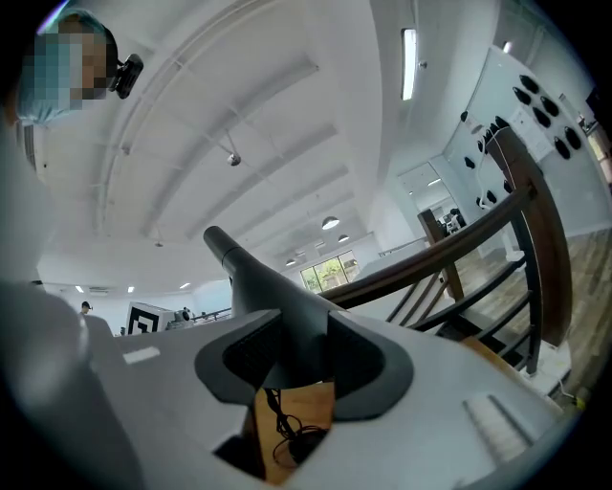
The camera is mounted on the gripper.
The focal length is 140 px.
What depth does the camera see the surface at (182, 202) at, in m?

2.91 m

I'd like to know the distance between the surface at (182, 202) and the surface at (376, 126). Measure in m.

4.16 m

Give the depth of the surface at (231, 176) relative to the camera. Measure in m.

2.98 m

Give me the depth of the surface at (320, 112). Measure in m.

2.24 m

quick q: the surface at (376, 193) farther from cam than the surface at (376, 126)? Return a boolean.

True

